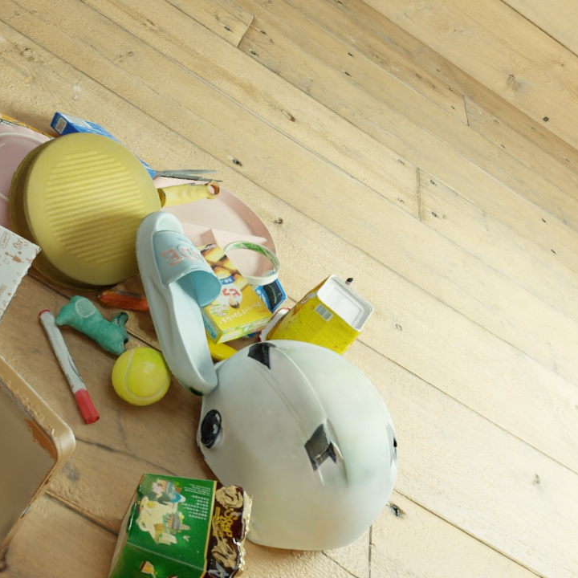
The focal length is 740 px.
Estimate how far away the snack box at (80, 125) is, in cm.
106.0
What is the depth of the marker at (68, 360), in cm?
80.8
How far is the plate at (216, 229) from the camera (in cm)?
110.6
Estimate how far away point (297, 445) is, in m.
0.761
